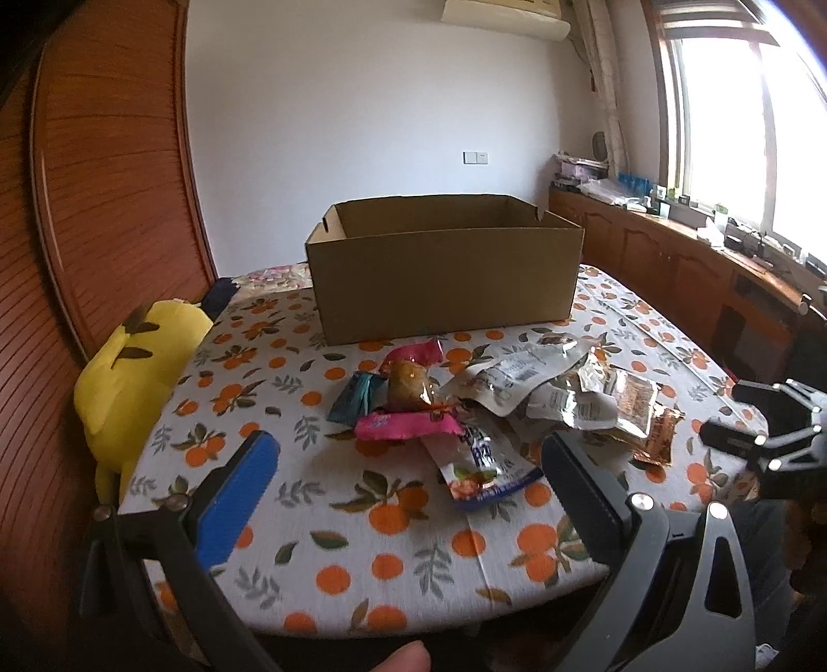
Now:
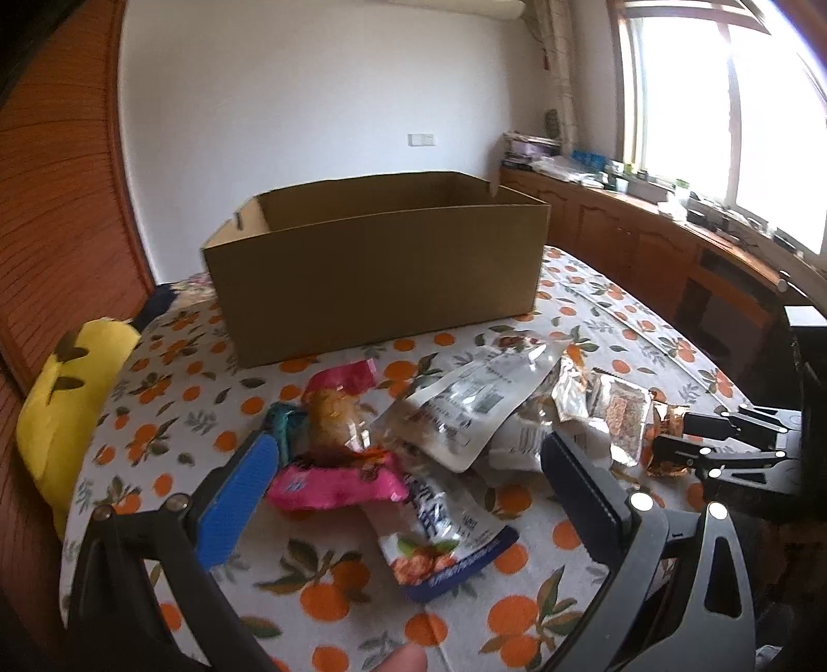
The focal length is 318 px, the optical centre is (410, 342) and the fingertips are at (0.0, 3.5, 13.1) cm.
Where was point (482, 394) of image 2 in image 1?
[523, 369]
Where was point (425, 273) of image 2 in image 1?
[482, 279]
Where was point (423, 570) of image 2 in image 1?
[472, 490]
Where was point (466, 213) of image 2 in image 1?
[515, 233]
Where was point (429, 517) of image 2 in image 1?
[479, 451]
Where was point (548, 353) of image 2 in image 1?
[578, 347]
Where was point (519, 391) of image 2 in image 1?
[552, 371]
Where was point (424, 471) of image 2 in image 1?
[476, 422]
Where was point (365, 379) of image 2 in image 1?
[434, 354]
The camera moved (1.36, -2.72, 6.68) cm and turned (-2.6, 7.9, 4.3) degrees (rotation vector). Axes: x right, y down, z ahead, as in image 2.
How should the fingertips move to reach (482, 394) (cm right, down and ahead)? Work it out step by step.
Same point in image 1: (523, 369)
Lens distortion: small
With the camera's turn undone = (523, 369) rotated by (2.6, -7.9, -4.3) degrees = (477, 347)
Disparity in y = 347 - 394 = -47 px
Pixels from centre = 347 - 342 = 5 px
Depth = (focal length * move down - pixels from centre * move ahead) / disparity = (318 * (-2.72) - 5 * 6.68) / (-47) = (-864.96 - 33.4) / (-47) = -898.36 / (-47) = 19.1 cm
Right of the camera = (x - centre x) * depth / focal length = (482 - 410) * 19.1 / 318 = 4.3 cm
Down from the camera = (y - centre y) * depth / focal length = (394 - 342) * 19.1 / 318 = 3.1 cm
Offset = (right, down, depth) - fingertips = (4.3, 3.1, 19.1) - (0.0, 3.5, 13.1) = (4.3, -0.4, 6.0) cm
Is that point where the fingertips would close? no
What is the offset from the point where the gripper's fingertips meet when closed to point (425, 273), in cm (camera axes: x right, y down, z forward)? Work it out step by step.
Same point in image 1: (482, 279)
Lens distortion: too large to triangulate
Depth by eye: about 26.3 cm
Right of the camera = (x - centre x) * depth / focal length = (425 - 410) * 26.3 / 318 = 1.2 cm
Down from the camera = (y - centre y) * depth / focal length = (273 - 342) * 26.3 / 318 = -5.7 cm
Offset = (right, down, depth) - fingertips = (1.2, -5.7, 26.3) - (0.0, 3.5, 13.1) = (1.2, -9.2, 13.2) cm
Is that point where the fingertips would close? no
